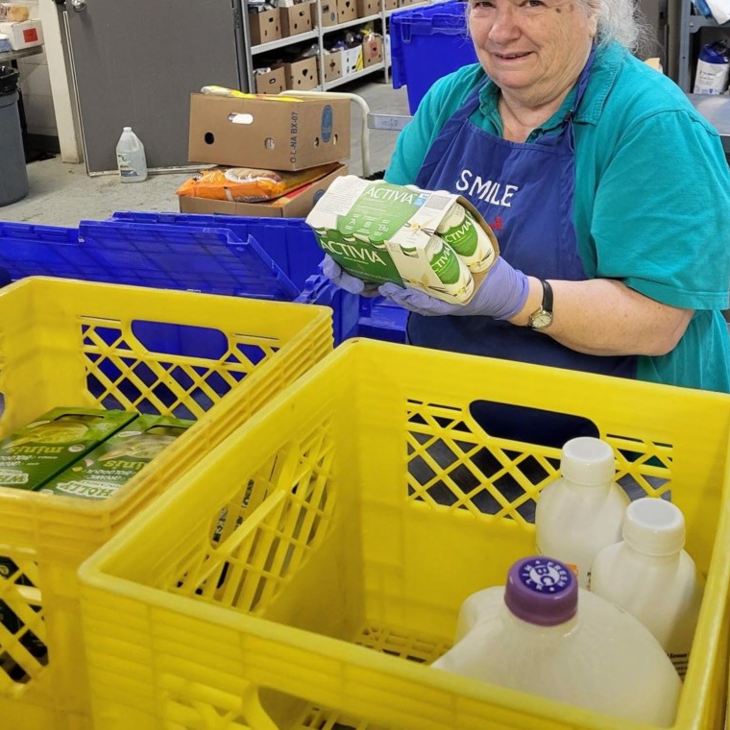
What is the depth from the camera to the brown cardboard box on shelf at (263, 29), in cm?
648.0
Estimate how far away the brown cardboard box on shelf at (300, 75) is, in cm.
720.3
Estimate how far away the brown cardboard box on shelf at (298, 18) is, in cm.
699.6
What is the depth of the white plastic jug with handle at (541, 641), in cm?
67.8
